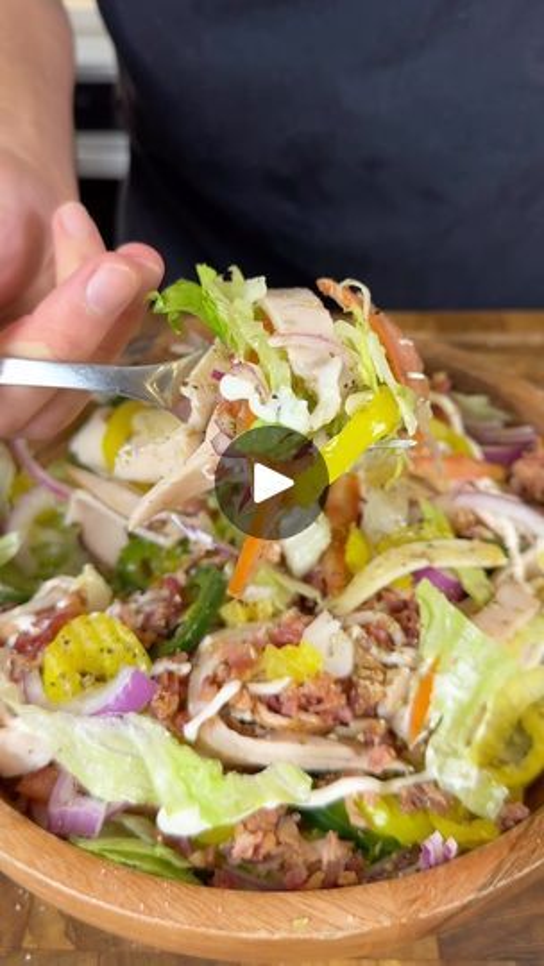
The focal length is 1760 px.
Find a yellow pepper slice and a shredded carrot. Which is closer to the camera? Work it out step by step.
Yellow pepper slice: at (88, 655), depth ≈ 51.9 cm
Shredded carrot: at (455, 467), depth ≈ 59.1 cm
Depths: 51.9 < 59.1
Closer to the camera: yellow pepper slice
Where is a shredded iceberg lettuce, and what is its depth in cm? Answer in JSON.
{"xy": [160, 770], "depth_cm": 49.4}
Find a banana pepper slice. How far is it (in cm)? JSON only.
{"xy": [426, 823], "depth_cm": 50.6}
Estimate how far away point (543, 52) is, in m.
0.666
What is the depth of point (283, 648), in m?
0.521
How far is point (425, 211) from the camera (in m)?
0.728
